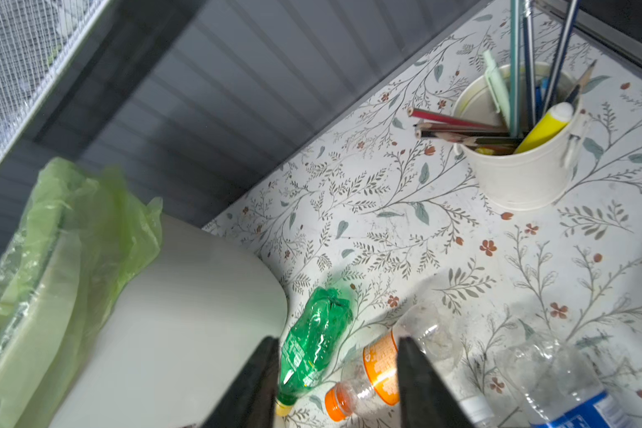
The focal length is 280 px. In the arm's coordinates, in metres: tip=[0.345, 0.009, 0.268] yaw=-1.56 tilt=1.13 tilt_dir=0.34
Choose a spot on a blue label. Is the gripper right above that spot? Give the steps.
Blue label: pixel (595, 425)
Where the gripper would land: (482, 366)
Offset right in the picture ≈ 0.070 m
Offset up in the picture ≈ -0.032 m
Picture right, in the arm's axes = (cos(yaw), sin(yaw)) = (cos(-1.56), sin(-1.56)) = (0.011, -1.000)
Picture up, in the arm's axes = (-sin(yaw), cos(yaw)) = (1.000, 0.011)
Move = offset right * picture right + offset up * picture up = 0.070 * (0.011, -1.000) + (-0.032) * (1.000, 0.011) = (-0.031, -0.070) m
New position = tip + move = (0.345, 0.009) + (-0.031, -0.070) = (0.314, -0.061) m
Length of the move = sqrt((-0.031)^2 + (-0.070)^2) = 0.077 m
Lined up (within 0.02 m)? 0.077 >= 0.02, so no
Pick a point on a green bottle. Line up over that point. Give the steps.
Green bottle: pixel (316, 334)
Where the gripper would land: (482, 366)
Offset right in the picture ≈ -0.181 m
Offset up in the picture ≈ 0.037 m
Picture right, in the arm's axes = (cos(yaw), sin(yaw)) = (cos(-1.56), sin(-1.56)) = (0.011, -1.000)
Picture up, in the arm's axes = (-sin(yaw), cos(yaw)) = (1.000, 0.011)
Move = offset right * picture right + offset up * picture up = -0.181 * (0.011, -1.000) + 0.037 * (1.000, 0.011) = (0.035, 0.181) m
New position = tip + move = (0.345, 0.009) + (0.035, 0.181) = (0.380, 0.190) m
Length of the move = sqrt(0.035^2 + 0.181^2) = 0.184 m
Lined up before moving (within 0.02 m)? 0.184 >= 0.02, so no
